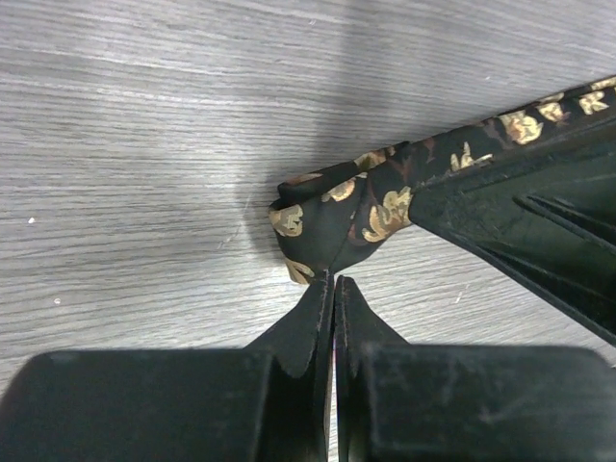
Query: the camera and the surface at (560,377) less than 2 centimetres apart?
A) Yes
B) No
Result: B
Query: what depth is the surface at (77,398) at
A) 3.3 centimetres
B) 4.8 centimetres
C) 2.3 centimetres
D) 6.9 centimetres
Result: A
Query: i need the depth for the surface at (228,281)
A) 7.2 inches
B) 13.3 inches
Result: A
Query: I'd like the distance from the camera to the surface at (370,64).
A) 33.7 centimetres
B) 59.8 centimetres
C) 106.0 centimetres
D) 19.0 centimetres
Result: D
